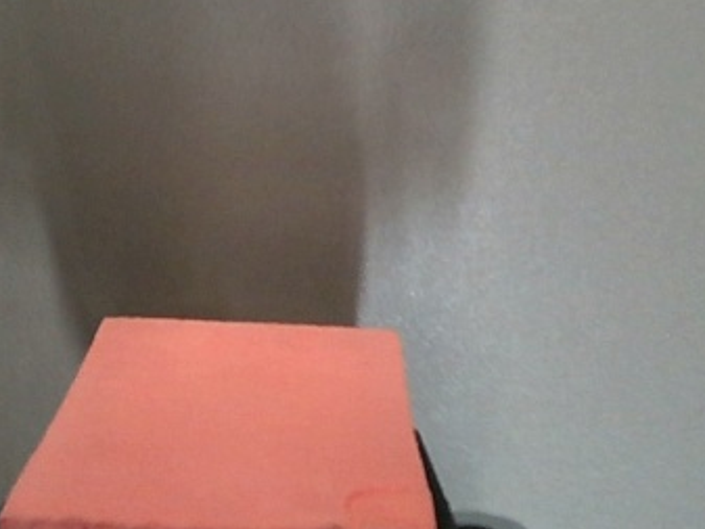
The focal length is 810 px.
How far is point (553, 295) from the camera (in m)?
0.191
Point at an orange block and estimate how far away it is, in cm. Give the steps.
Location: (216, 513)
Opposite edges: (9, 498), (429, 498)
Size in pixels = 429 - 9 = 420 px
Physical size ~ 5.9 cm
Depth = focal length * physical size / size in pixels = 810 * 5.9 / 420 = 11.4 cm
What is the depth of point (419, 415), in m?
0.202
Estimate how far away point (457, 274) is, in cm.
18.9
